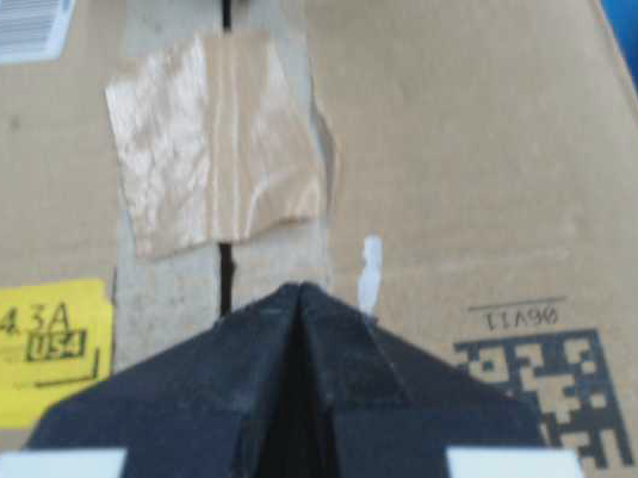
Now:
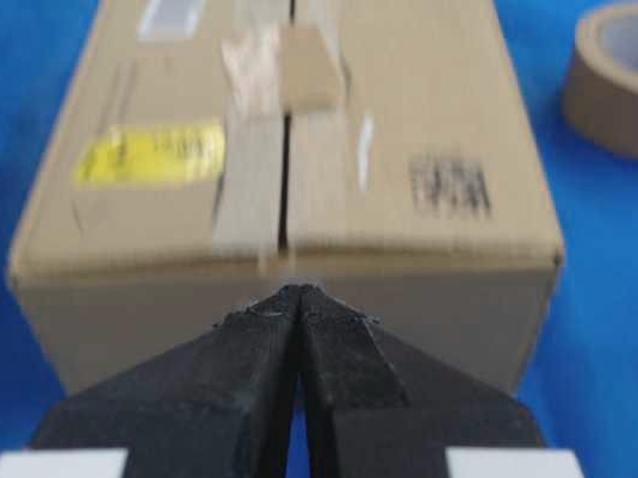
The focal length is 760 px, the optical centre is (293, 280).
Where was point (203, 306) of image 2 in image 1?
out of view
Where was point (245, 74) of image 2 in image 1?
[145, 143]
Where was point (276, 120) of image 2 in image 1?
[203, 254]
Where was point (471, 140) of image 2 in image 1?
[571, 267]
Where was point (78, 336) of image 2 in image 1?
out of view
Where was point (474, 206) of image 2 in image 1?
[593, 448]
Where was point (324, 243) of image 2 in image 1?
out of view
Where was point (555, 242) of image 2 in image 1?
out of view
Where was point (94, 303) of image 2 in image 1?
out of view
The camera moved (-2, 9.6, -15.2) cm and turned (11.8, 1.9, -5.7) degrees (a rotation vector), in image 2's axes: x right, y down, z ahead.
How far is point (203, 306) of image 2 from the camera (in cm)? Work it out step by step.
Same point in image 1: out of view, so can't triangulate
Depth by eye ≈ 29.2 cm
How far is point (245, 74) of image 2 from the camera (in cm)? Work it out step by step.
Same point in image 1: (145, 143)
Lens distortion: small
With the camera's turn undone = (145, 143) rotated by (-11.8, -1.9, 5.7) degrees = (128, 285)
Parallax in y = 285 − 74 = 211 px
Pixels from centre = 285 − 280 = 5 px
Depth = (focal length × move down − pixels from centre × move ahead) / parallax = (760 × 9.6 − 5 × (-15.2)) / 211 = (7296 − (-76)) / 211 = 7372 / 211 = 34.9 cm
